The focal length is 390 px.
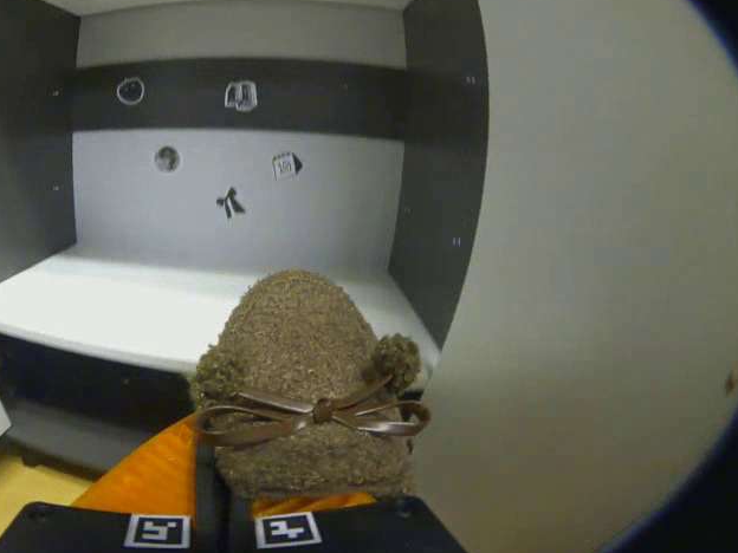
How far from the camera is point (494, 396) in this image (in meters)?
0.226

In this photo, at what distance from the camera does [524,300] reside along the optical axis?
21.4cm

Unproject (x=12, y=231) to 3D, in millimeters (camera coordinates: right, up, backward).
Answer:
(-411, 56, -295)

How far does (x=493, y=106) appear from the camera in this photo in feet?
0.775

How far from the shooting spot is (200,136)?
447mm

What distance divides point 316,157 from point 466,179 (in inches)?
9.98

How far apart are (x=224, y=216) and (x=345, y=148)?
0.205 meters

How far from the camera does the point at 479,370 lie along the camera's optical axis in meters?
0.250

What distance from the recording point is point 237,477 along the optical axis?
0.298 ft

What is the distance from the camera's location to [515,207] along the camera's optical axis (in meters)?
0.225

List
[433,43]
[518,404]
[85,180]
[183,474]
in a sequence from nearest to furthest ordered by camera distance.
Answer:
1. [183,474]
2. [518,404]
3. [433,43]
4. [85,180]

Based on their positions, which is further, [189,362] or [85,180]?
[85,180]

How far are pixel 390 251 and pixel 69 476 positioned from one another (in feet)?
1.976

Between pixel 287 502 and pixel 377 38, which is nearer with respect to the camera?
pixel 287 502

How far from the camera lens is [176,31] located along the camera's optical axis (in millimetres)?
375

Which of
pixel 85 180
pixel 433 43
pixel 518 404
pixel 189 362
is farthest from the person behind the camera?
pixel 85 180

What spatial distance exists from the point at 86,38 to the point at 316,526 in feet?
2.170

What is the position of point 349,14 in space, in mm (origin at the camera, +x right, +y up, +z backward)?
(17, 408, -420)

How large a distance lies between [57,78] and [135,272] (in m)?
0.345

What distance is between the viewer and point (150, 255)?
0.475 metres

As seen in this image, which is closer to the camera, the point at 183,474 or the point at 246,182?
the point at 183,474

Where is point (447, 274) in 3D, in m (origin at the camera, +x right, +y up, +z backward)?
(0.075, 0.001, -0.350)

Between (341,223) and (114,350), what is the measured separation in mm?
362
